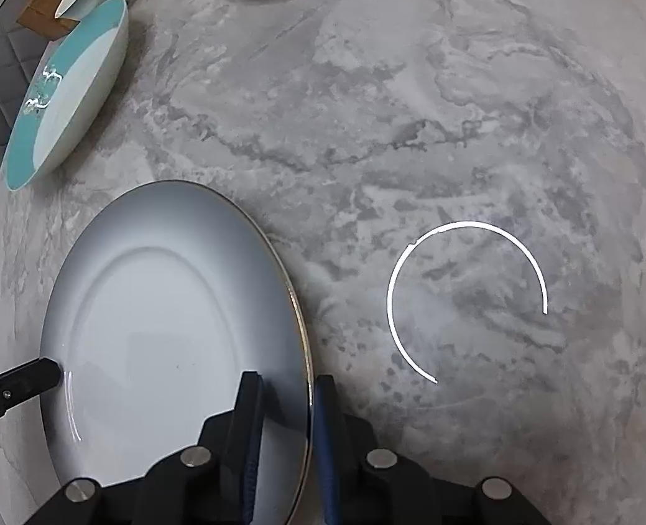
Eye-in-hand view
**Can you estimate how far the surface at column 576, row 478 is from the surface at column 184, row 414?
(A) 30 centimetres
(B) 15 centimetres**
(B) 15 centimetres

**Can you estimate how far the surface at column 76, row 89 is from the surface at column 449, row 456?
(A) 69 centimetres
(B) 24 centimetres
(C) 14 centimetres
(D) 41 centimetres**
(D) 41 centimetres

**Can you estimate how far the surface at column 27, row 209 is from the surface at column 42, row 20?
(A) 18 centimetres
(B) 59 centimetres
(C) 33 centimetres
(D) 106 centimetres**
(C) 33 centimetres

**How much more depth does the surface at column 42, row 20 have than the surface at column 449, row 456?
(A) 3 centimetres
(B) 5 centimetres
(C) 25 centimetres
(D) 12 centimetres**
(C) 25 centimetres

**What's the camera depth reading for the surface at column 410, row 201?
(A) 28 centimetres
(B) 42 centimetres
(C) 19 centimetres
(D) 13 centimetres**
(D) 13 centimetres

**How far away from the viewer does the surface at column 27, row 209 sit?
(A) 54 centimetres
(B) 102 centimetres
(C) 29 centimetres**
(C) 29 centimetres

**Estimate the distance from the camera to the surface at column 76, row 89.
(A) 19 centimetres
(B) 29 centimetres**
(B) 29 centimetres

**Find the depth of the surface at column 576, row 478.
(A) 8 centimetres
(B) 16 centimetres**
(A) 8 centimetres

